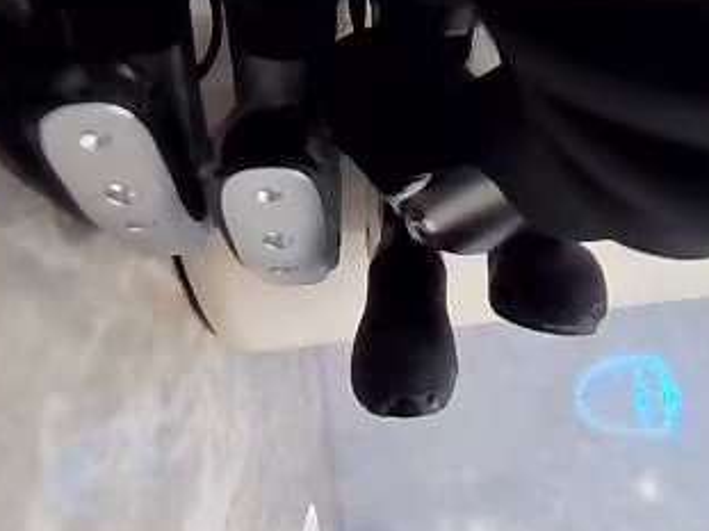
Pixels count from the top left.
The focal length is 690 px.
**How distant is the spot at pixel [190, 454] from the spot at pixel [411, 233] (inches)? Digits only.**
2.7

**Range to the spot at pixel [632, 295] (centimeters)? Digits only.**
15.4

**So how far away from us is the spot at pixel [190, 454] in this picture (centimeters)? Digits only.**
13.4

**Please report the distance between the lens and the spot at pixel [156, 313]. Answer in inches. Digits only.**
4.9

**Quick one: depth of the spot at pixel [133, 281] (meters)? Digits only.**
0.113

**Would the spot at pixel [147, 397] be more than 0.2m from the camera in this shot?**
No.

